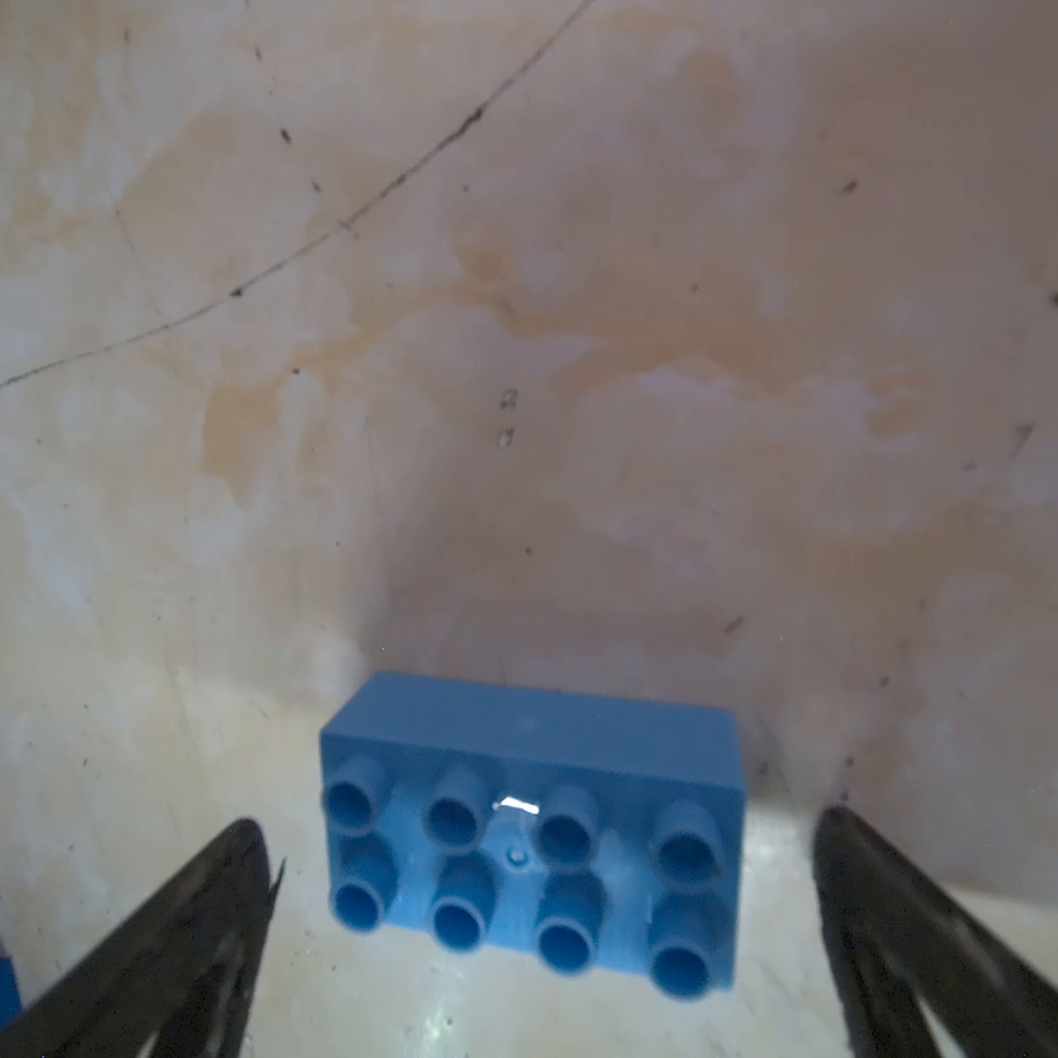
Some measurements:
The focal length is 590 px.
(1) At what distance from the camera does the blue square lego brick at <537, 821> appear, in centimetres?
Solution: 8.3 centimetres.
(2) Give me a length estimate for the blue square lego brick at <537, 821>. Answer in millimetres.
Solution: 61 millimetres.
